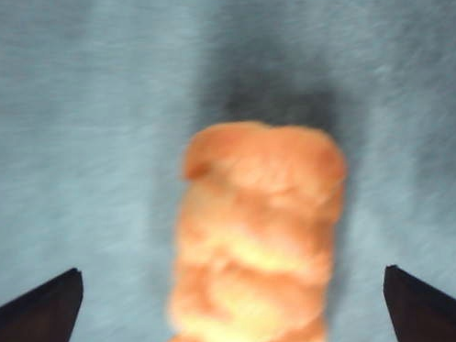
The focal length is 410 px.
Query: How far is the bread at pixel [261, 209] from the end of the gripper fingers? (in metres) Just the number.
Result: 0.024
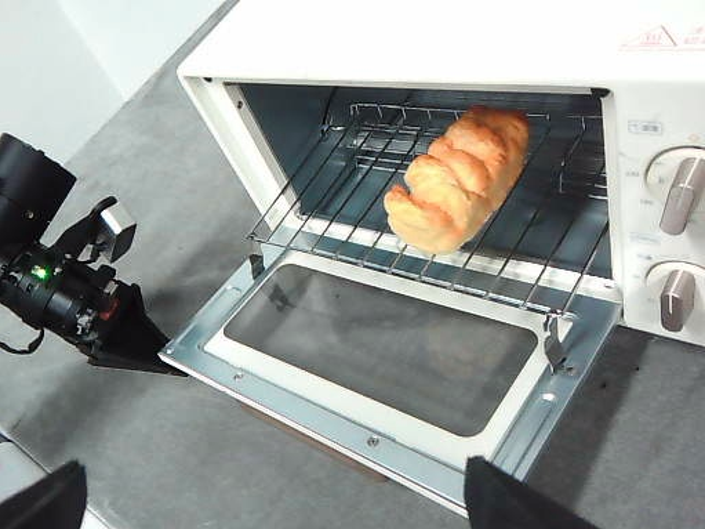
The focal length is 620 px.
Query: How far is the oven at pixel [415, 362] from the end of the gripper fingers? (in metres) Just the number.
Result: 0.356
